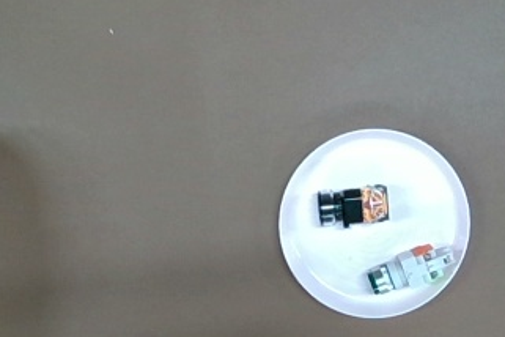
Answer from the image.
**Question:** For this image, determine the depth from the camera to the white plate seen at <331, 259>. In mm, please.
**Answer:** 611

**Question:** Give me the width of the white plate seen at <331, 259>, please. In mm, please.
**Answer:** 185

